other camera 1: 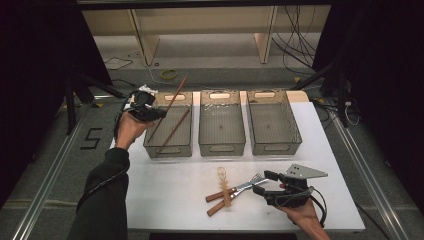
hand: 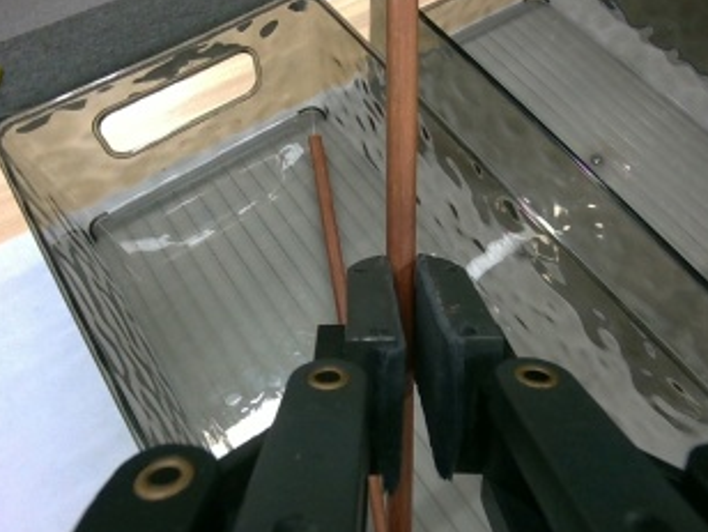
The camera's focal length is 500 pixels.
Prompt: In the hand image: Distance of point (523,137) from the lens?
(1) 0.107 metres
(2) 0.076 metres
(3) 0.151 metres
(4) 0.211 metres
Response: 4

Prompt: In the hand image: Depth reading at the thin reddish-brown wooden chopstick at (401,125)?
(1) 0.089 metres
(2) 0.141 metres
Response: 1

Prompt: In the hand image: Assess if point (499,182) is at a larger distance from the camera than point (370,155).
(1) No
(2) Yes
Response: 1

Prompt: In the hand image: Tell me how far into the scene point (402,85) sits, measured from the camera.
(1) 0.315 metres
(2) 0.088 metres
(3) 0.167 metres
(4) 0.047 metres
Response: 2

